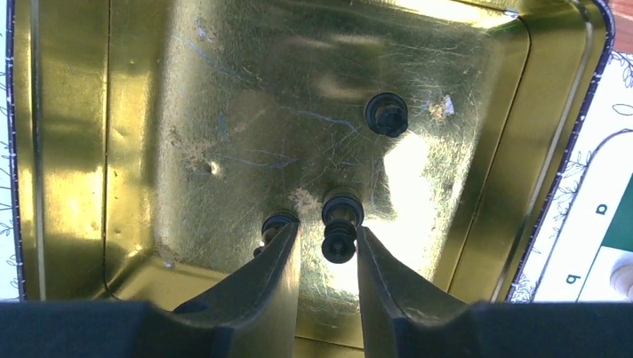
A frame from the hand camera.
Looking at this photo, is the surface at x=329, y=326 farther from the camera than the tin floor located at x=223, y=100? Yes
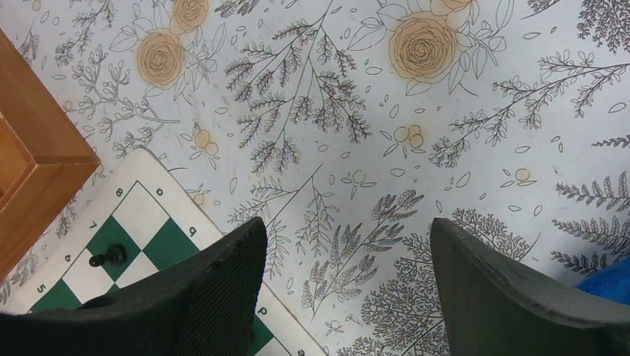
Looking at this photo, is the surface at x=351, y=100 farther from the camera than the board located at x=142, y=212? No
